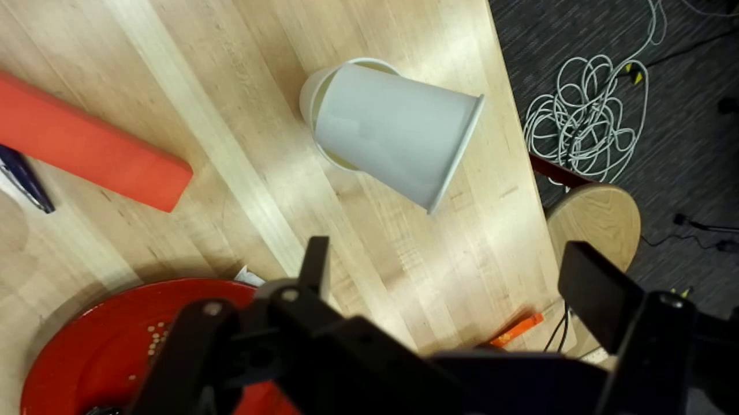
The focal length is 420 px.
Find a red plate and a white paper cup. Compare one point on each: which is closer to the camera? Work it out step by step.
Red plate: at (90, 365), depth ≈ 37.1 cm
White paper cup: at (396, 123), depth ≈ 24.4 cm
Depths: 24.4 < 37.1
Closer to the camera: white paper cup
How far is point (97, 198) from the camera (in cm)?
33.5
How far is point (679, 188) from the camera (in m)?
2.161
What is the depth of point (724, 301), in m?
2.688
